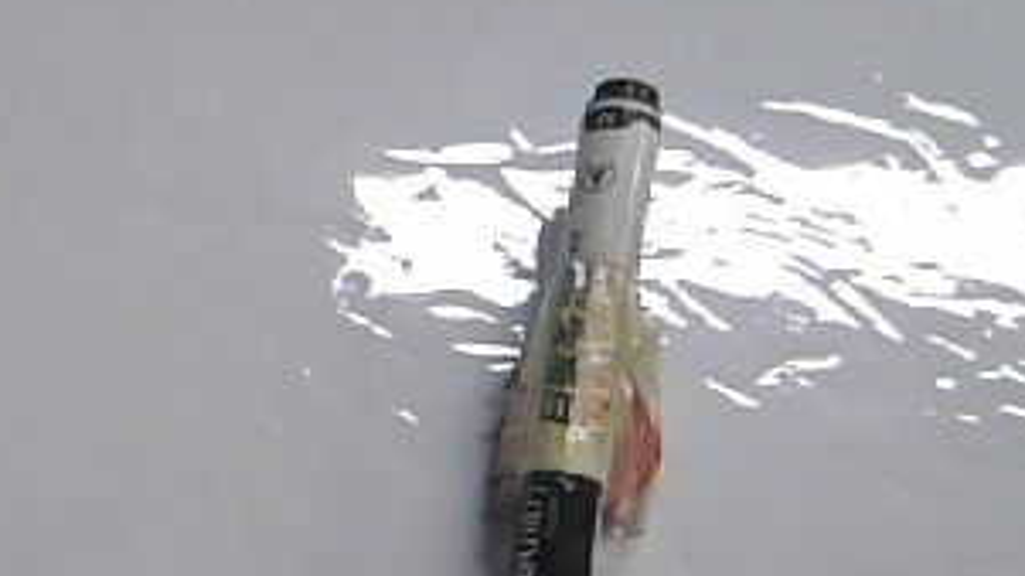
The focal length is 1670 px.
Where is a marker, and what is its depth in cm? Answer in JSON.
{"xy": [580, 431], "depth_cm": 29.7}
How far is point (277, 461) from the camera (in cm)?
32.0
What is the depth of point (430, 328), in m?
0.332
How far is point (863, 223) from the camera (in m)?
0.345
